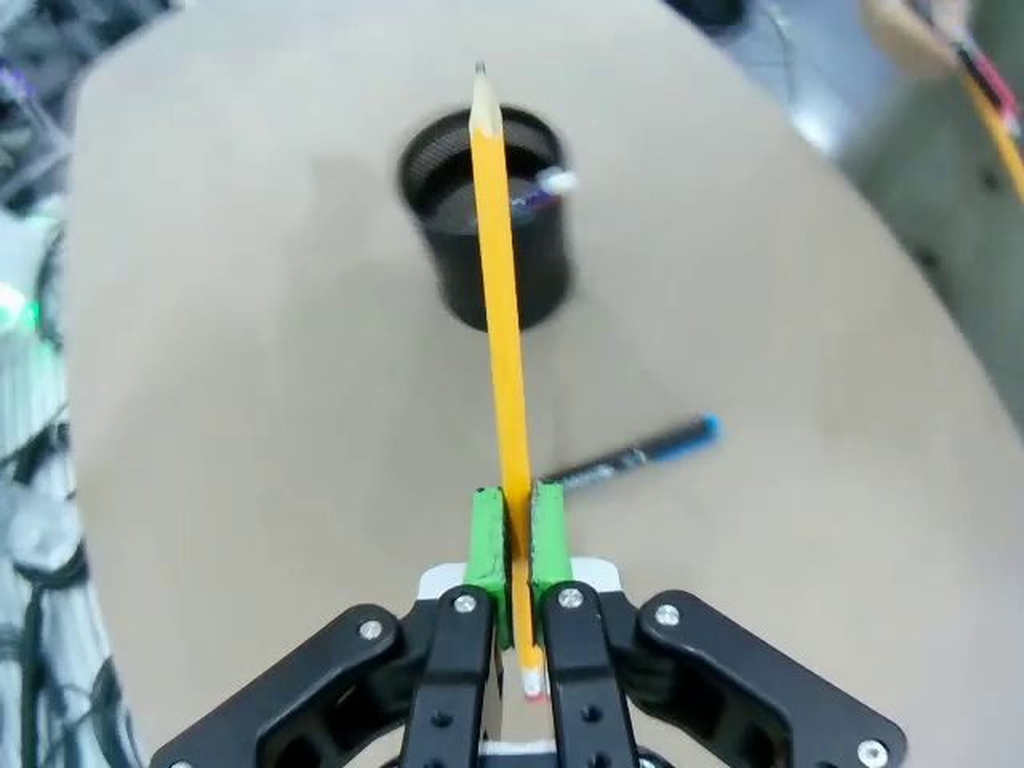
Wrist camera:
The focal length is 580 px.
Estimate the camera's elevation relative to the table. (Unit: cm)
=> 29.8 centimetres
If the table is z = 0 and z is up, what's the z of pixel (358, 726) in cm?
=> 19.7 centimetres
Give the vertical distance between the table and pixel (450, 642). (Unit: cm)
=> 20.0 centimetres
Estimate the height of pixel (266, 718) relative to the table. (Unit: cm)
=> 21.8 centimetres
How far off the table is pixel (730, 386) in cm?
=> 0.0 centimetres
